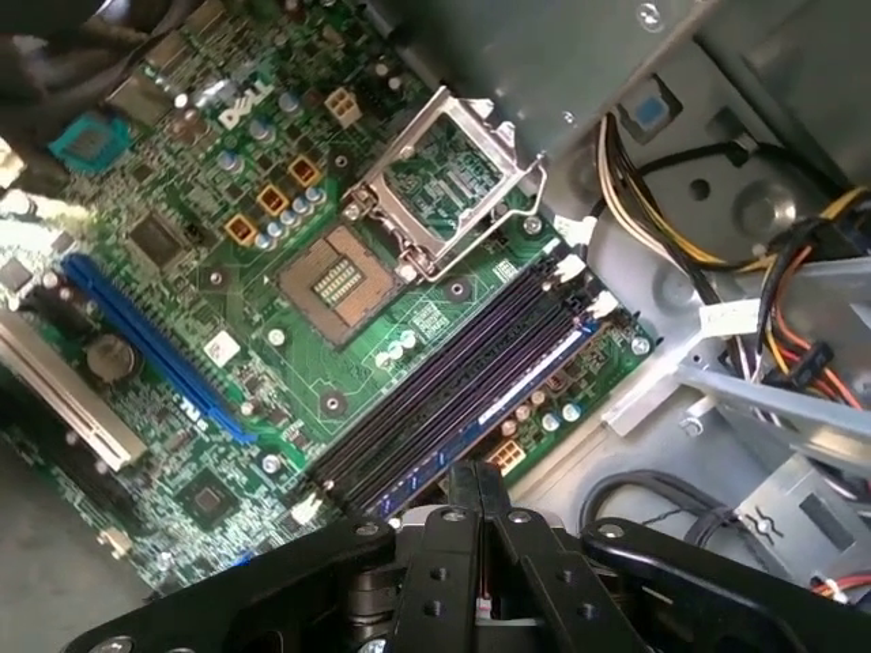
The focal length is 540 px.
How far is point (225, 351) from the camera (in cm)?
23.5
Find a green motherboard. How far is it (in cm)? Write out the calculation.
Location: (212, 223)
Endpoints: (71, 500), (408, 69)
Size in the image = √((408 − 71)² + (500 − 69)²) = 547 px
True size ≈ 24.2 cm
Depth = focal length × true size ÷ size in the image = 540 × 24.2 ÷ 547 = 23.9 cm
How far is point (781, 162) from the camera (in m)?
0.24
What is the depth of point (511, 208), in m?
0.23
